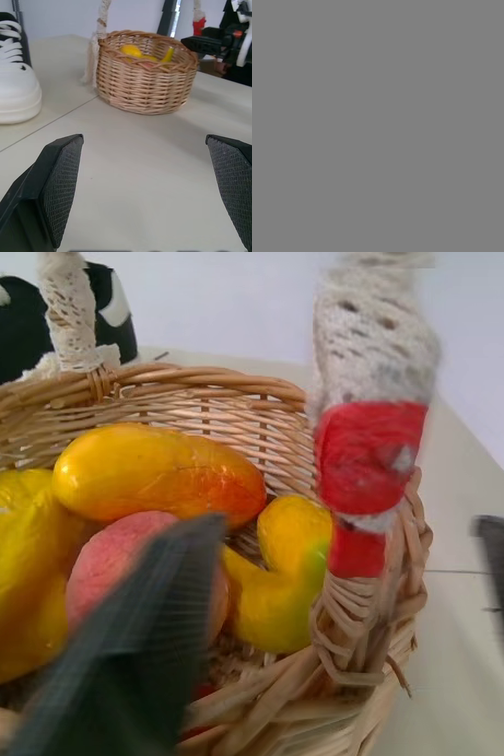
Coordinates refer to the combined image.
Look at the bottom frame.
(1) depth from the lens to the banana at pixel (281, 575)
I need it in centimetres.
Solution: 19.0 cm.
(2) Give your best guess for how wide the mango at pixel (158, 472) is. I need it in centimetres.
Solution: 3.9 cm.
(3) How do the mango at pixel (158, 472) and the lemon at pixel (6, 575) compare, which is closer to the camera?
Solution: The lemon.
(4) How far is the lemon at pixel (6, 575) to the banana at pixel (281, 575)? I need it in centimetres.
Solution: 10.6 cm.
